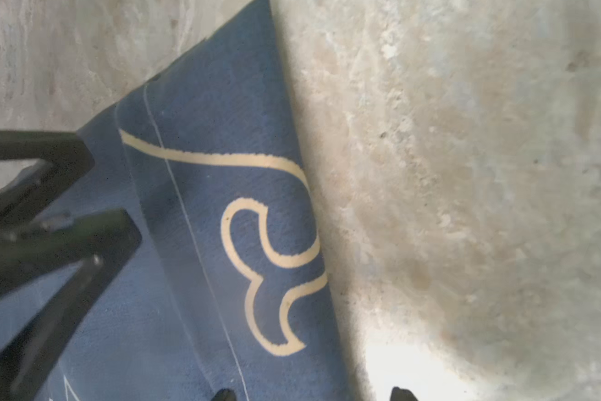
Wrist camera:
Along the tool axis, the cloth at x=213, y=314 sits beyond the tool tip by 6 cm.
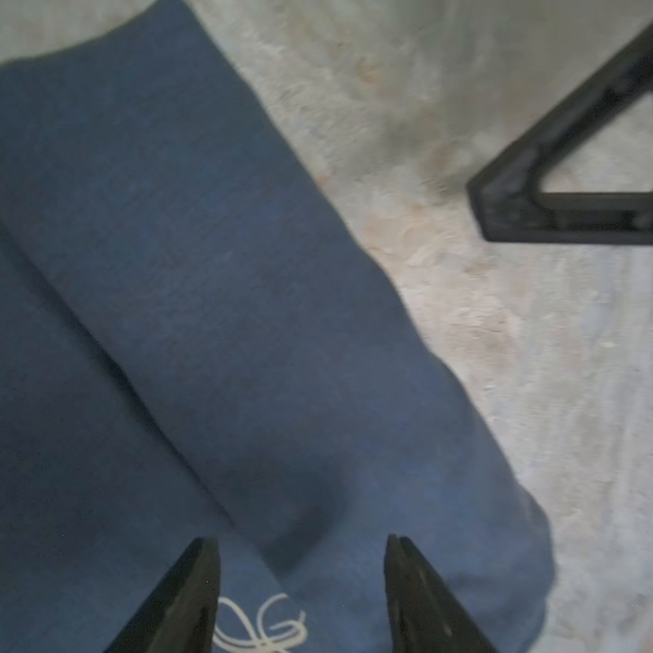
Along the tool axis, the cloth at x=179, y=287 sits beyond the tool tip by 5 cm.
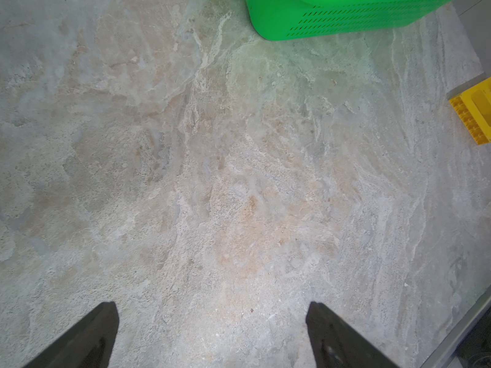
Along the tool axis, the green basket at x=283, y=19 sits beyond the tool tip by 26 cm.
